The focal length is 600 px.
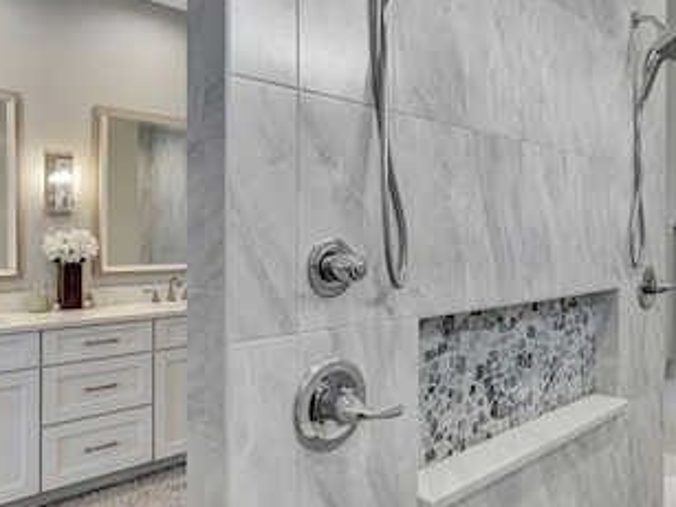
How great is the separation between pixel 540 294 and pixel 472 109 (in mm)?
571

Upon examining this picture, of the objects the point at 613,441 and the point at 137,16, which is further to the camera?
the point at 137,16

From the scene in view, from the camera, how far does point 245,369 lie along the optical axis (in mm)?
1022

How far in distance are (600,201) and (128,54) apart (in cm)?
310

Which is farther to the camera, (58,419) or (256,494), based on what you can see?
(58,419)

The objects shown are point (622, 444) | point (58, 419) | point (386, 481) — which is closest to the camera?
point (386, 481)

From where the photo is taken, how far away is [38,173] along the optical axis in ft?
11.6

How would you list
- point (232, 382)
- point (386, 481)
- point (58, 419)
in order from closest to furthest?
point (232, 382) < point (386, 481) < point (58, 419)

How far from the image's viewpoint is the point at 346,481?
3.88 ft

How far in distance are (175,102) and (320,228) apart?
3283 millimetres

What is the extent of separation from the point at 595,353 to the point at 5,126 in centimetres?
317

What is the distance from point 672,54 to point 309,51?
5.05 feet

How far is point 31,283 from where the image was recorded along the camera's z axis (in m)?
3.53

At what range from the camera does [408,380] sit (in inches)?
51.0

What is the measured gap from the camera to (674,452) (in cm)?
295

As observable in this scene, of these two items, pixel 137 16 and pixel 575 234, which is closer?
pixel 575 234

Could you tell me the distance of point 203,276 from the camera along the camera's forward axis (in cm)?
104

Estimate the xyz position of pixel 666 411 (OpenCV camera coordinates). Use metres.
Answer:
(1.72, 0.82, 2.98)

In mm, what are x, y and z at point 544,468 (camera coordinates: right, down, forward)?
(594, 608, 1664)

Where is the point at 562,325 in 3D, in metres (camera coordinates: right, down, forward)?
(0.75, 0.23, 1.92)

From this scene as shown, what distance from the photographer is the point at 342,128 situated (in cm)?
115

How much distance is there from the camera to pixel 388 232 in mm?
1201

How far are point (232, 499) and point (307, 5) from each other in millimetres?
859
